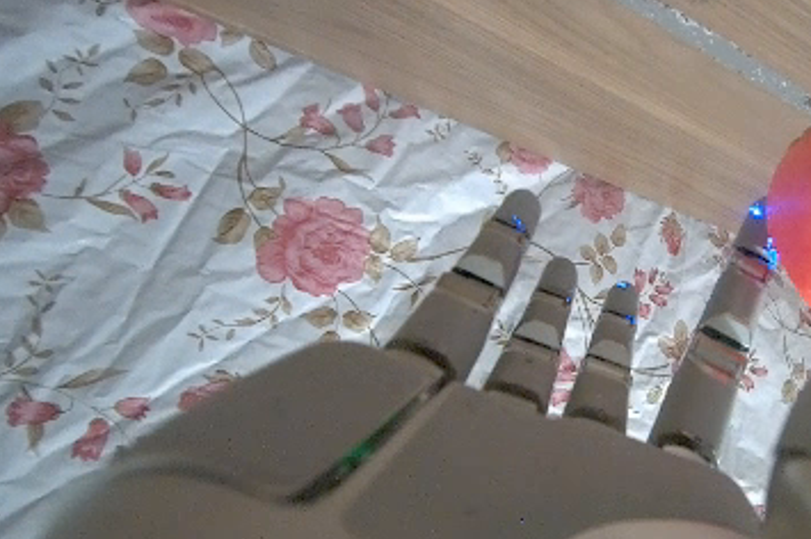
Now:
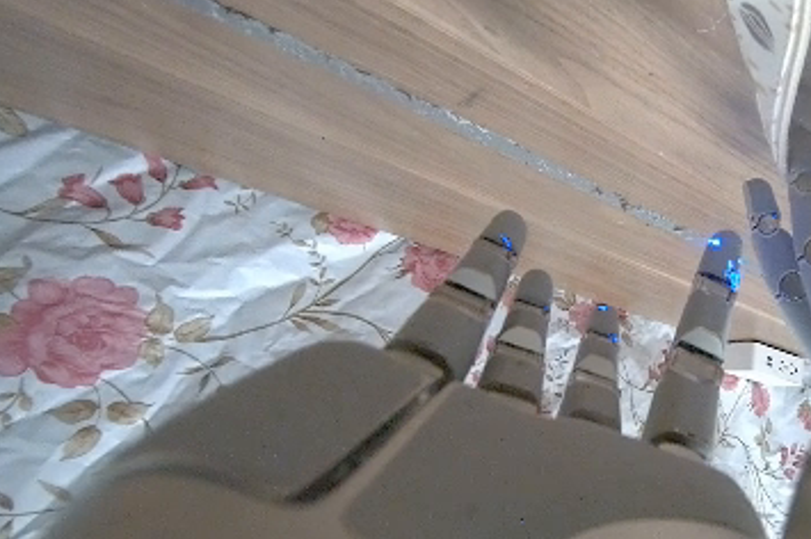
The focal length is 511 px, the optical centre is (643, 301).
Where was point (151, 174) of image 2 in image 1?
[368, 104]
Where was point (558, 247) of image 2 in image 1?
[732, 175]
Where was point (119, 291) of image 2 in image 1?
[349, 211]
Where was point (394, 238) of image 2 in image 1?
[565, 169]
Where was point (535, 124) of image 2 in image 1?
[771, 20]
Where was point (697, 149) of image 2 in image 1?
out of view
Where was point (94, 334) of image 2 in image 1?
[332, 250]
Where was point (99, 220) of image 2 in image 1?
[331, 146]
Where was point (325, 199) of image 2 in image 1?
[511, 128]
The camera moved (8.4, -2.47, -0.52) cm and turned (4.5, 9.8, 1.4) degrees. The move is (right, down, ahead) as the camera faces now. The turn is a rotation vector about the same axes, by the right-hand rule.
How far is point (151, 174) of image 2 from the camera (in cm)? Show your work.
In image 1: (368, 104)
Lens distortion: small, but non-square pixels can throw off triangulation
Estimated depth ~ 43.1 cm
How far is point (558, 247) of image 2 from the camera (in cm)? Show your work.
In image 1: (732, 175)
Lens distortion: small, but non-square pixels can throw off triangulation
Estimated depth ~ 51.7 cm
